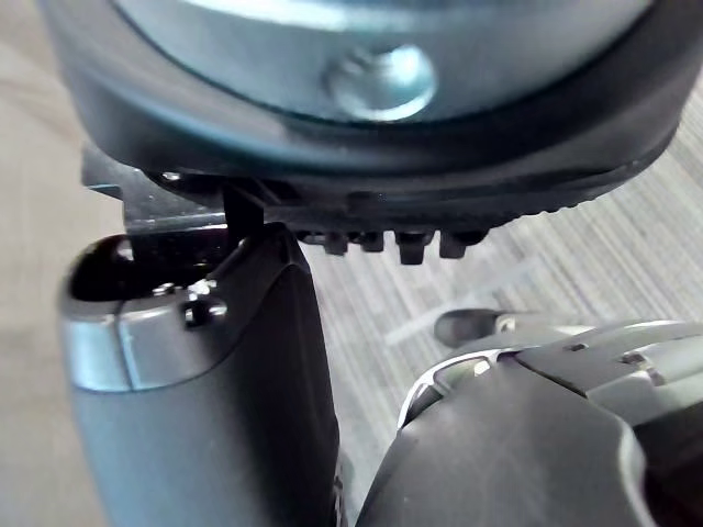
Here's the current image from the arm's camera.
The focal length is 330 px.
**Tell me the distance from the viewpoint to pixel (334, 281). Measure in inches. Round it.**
25 in

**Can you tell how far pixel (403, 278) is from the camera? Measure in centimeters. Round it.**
60 cm

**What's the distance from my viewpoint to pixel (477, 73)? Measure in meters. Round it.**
0.05 m

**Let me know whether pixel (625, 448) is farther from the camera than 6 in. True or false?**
false

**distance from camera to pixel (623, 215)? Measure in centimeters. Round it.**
52 cm

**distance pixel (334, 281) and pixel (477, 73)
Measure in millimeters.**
589 mm

